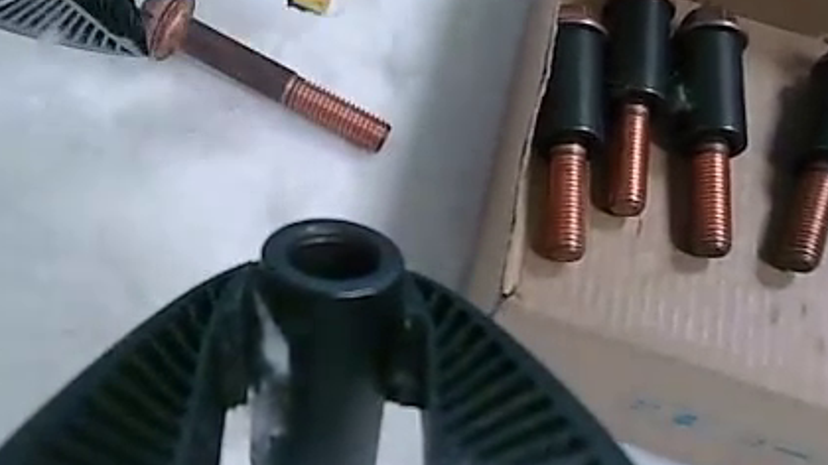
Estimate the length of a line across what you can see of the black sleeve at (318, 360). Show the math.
True size ≈ 1.9 cm
Edges: (259, 348), (390, 376)
Size in the image = √((390 - 259)² + (376 - 348)²) = 134 px
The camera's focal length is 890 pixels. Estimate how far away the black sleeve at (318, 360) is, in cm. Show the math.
Distance from the camera = focal length × true size / size in the image = 890 × 1.9 / 134 = 12.6 cm
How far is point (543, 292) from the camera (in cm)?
22.4
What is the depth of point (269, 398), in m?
0.124
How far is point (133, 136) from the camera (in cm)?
23.5
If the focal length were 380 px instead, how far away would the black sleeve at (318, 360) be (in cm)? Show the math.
Distance from the camera = focal length × true size / size in the image = 380 × 1.9 / 134 = 5.4 cm
